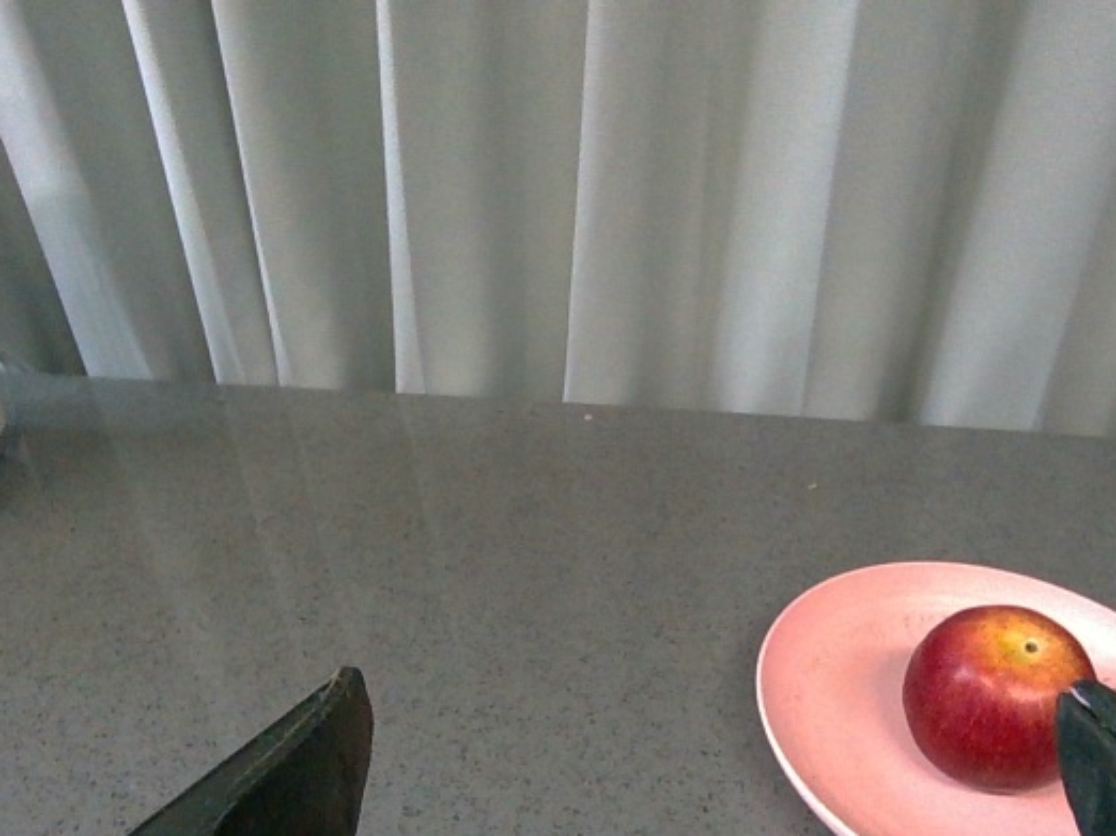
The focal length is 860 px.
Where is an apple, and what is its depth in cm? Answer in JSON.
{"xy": [986, 674], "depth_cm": 35.3}
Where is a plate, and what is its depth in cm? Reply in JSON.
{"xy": [854, 770], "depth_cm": 39.3}
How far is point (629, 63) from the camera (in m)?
0.581
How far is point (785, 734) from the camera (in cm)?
39.9
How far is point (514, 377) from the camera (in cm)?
76.7
